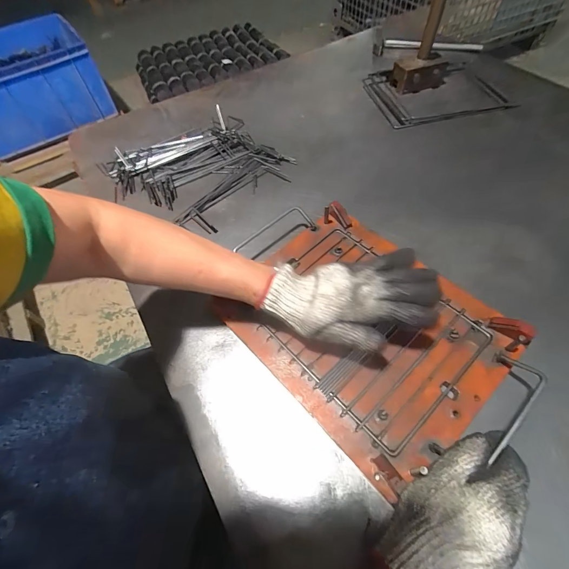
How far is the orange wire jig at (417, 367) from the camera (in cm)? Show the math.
Edges: (291, 239), (466, 430)
Real size ≈ 32.9 cm
Apparent size = √((466 - 291)² + (430 - 239)²) = 259 px
Focal length ≈ 320 px
Depth = focal length × real size / apparent size = 320 × 32.9 / 259 = 40.6 cm
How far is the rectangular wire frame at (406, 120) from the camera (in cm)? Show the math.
Edges: (363, 79), (518, 105)
Real size ≈ 34.6 cm
Apparent size = √((518 - 363)² + (105 - 79)²) = 157 px
Depth = focal length × real size / apparent size = 320 × 34.6 / 157 = 70.5 cm
